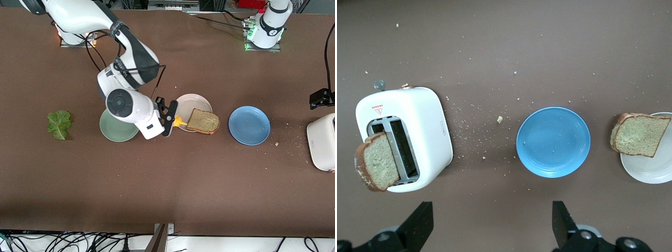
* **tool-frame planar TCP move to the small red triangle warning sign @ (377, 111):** left: 9.8 inches, then up: 2.9 inches
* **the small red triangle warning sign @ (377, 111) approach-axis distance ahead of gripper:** 9.8 inches
